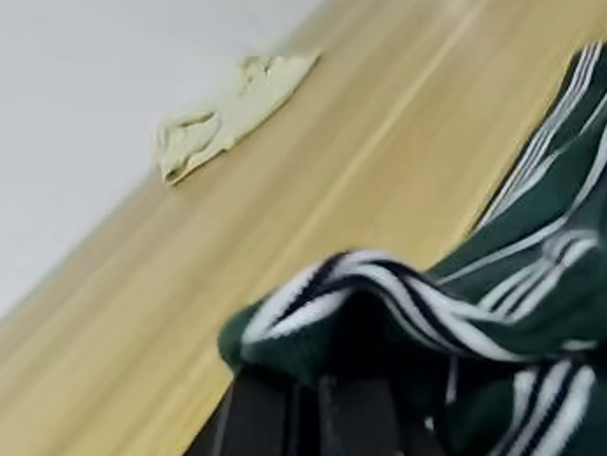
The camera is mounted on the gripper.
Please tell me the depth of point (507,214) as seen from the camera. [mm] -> 210 mm.
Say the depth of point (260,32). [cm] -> 79.4 cm.
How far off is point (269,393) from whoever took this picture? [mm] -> 73 mm.
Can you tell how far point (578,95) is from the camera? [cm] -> 25.3 cm.
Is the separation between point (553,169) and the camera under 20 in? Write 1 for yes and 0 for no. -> 1
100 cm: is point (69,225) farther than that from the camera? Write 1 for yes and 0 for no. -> 0
